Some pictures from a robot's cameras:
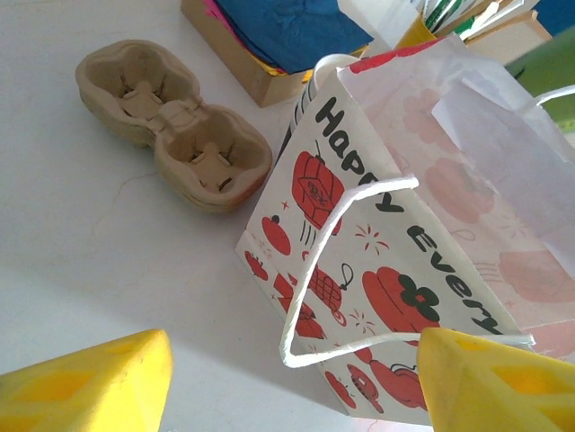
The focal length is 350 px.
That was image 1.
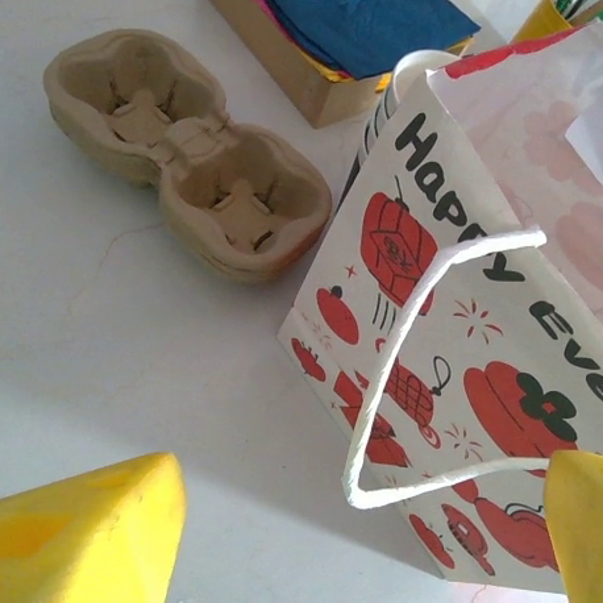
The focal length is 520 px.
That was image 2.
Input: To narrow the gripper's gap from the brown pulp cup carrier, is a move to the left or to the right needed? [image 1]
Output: left
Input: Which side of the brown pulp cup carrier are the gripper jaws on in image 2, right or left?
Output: right
